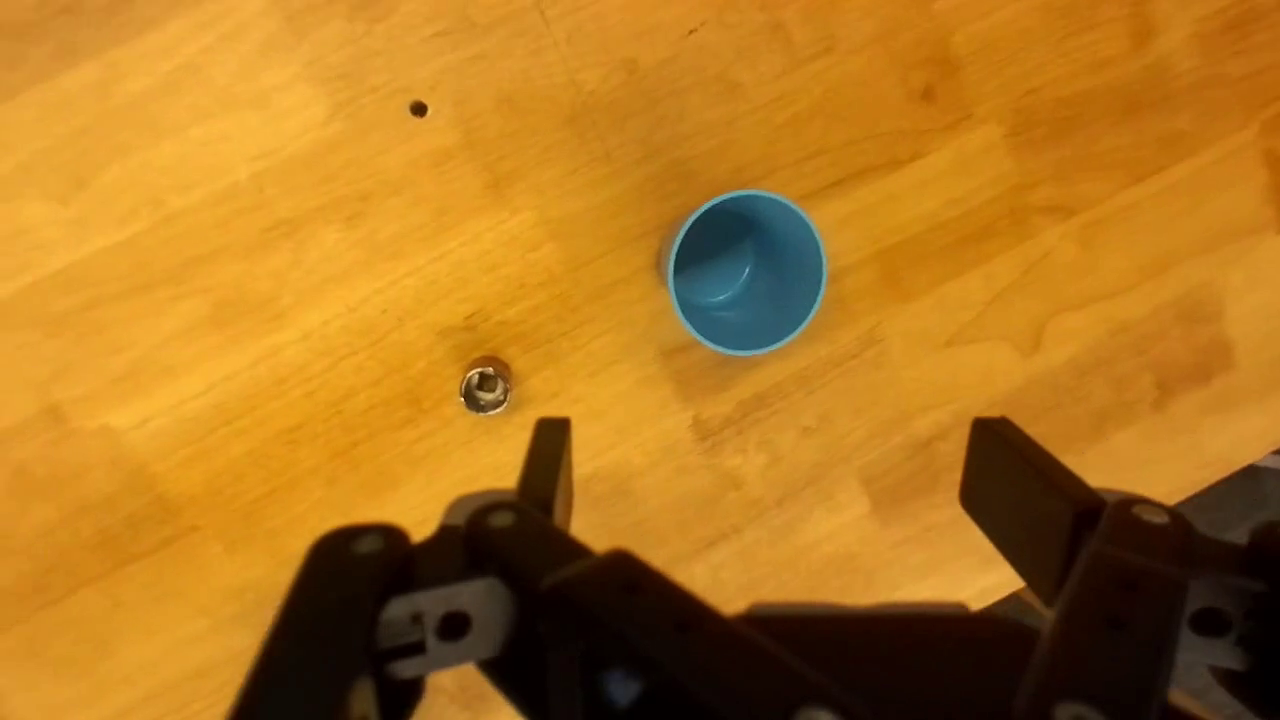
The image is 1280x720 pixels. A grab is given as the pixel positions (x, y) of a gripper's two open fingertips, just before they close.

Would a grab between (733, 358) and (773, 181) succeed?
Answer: Yes

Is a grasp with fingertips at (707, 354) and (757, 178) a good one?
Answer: Yes

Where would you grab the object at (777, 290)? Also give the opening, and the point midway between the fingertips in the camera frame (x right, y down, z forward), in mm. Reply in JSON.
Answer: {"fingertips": [[706, 355], [772, 181]], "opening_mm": 90, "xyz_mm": [48, -45, 359]}

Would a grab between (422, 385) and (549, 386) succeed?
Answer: Yes

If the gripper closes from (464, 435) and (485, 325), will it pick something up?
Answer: Yes

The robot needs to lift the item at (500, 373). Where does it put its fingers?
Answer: [[444, 372], [529, 395]]

